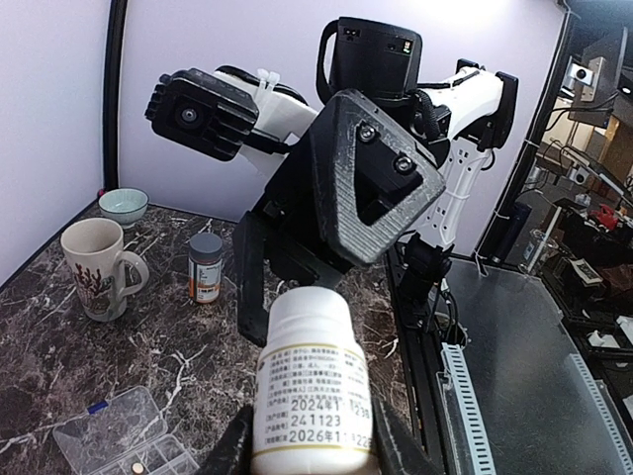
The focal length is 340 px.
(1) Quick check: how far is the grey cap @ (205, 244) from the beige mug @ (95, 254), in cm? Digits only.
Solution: 16.8
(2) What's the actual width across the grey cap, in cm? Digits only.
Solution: 5.0
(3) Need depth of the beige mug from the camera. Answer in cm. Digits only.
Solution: 37.7
